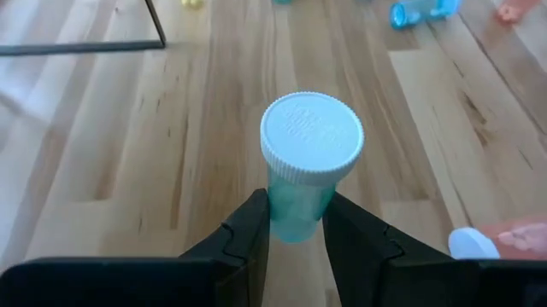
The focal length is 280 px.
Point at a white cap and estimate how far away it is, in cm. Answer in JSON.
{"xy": [312, 135], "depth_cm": 6.9}
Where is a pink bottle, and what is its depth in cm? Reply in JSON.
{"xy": [509, 240], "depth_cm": 17.0}
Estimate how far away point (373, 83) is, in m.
0.233
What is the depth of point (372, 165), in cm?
19.6
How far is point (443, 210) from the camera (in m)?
0.180
